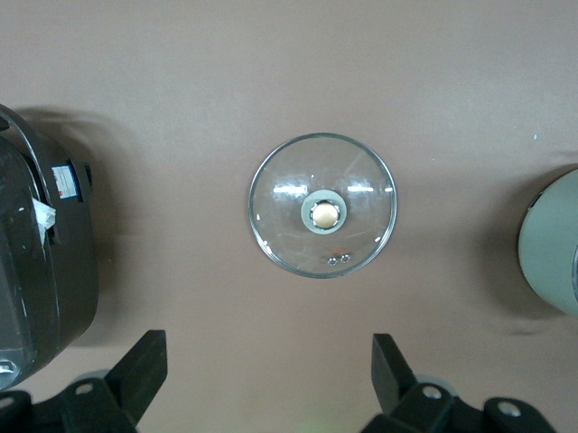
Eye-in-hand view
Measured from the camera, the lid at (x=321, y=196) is 0.534 meters away.
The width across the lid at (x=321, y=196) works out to 0.240 meters.
